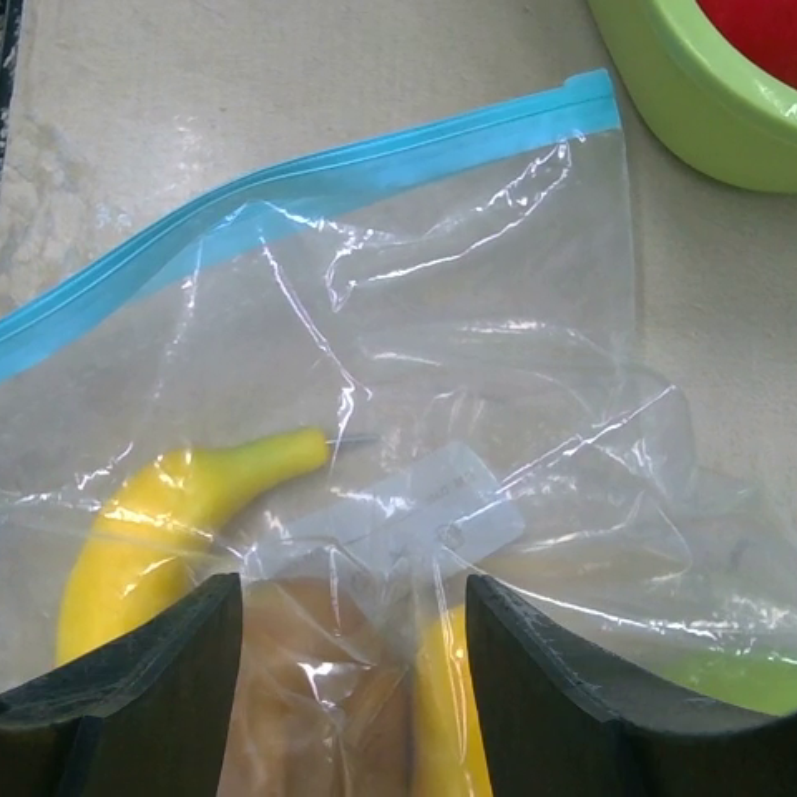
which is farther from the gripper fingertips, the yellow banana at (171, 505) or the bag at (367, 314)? the bag
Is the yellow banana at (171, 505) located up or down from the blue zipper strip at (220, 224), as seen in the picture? down
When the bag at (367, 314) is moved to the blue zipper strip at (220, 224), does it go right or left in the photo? left
